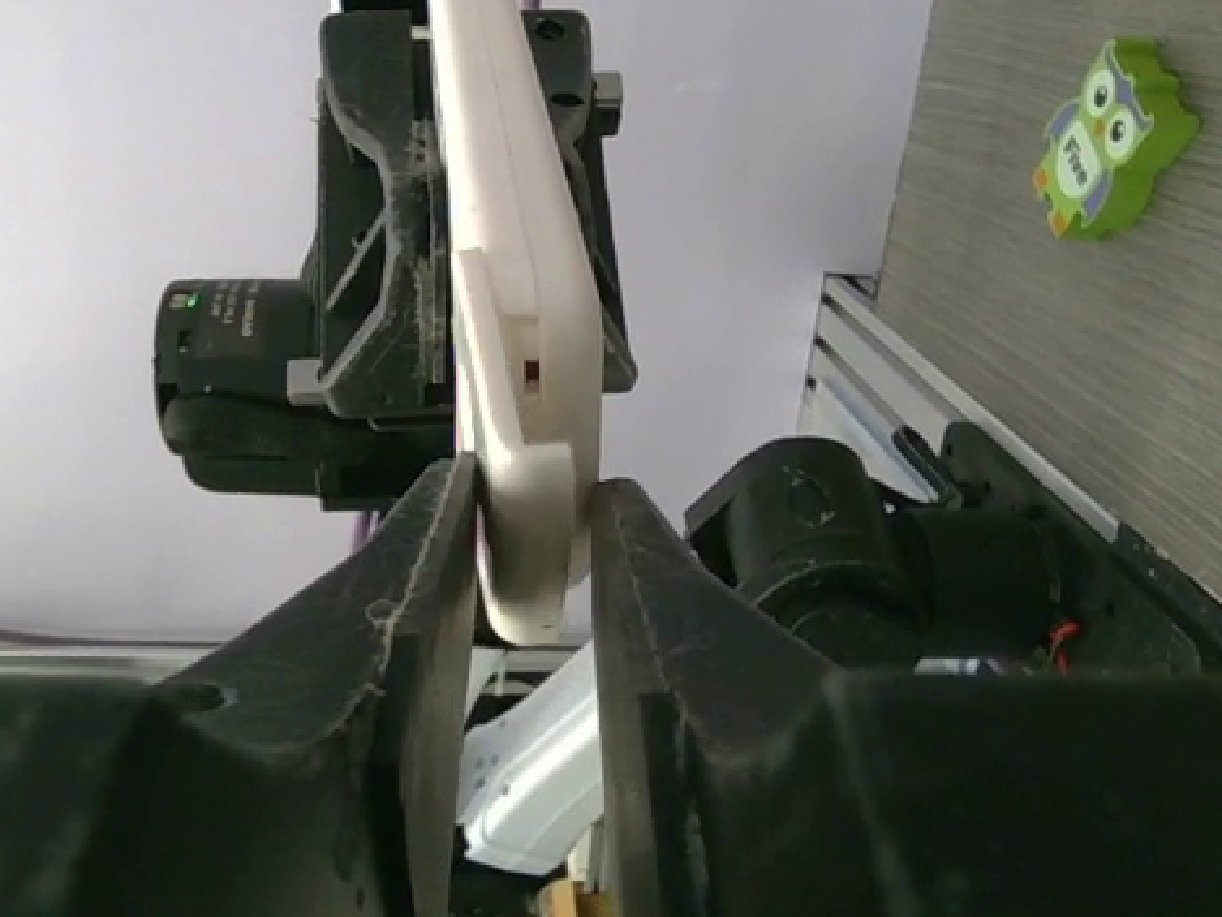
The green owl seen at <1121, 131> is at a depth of 41cm.
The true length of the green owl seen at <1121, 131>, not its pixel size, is 7cm.
